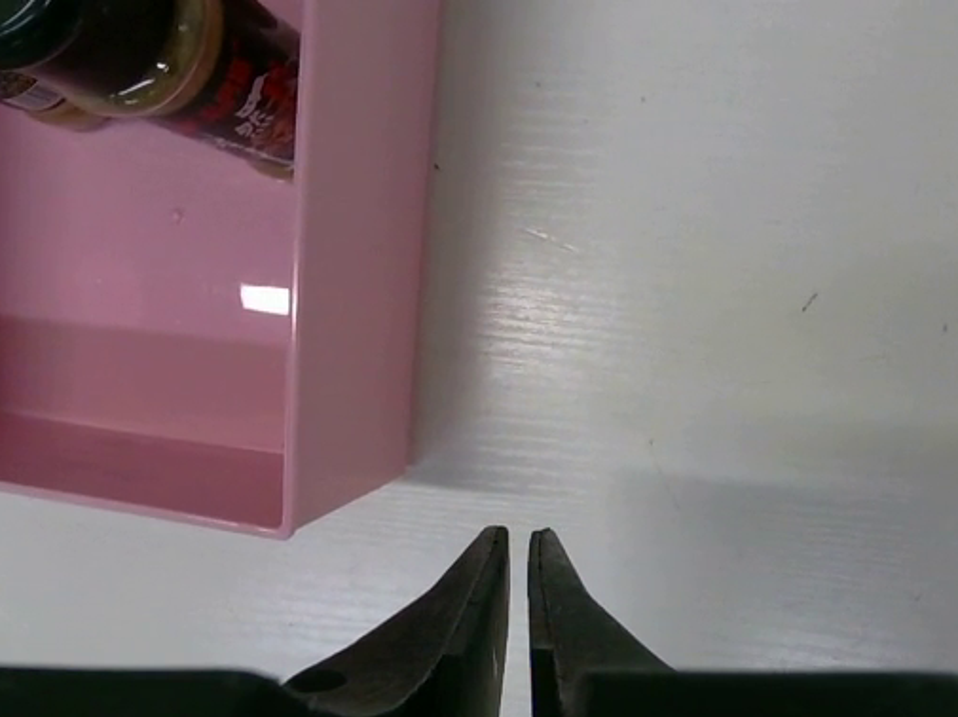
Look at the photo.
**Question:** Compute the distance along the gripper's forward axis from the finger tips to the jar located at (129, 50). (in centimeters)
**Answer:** Something like 6.0 centimeters.

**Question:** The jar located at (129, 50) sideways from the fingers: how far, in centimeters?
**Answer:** Around 7.1 centimeters to the left.

